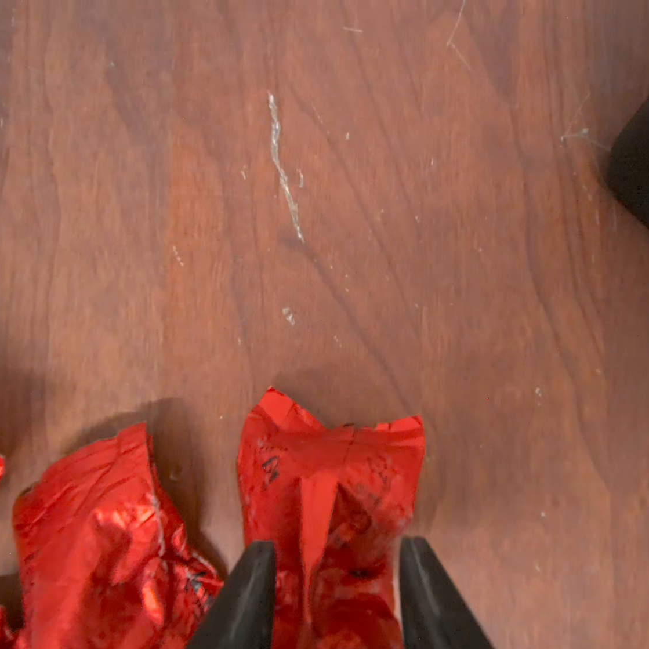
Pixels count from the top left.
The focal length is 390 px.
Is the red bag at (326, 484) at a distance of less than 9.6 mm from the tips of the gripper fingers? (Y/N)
N.
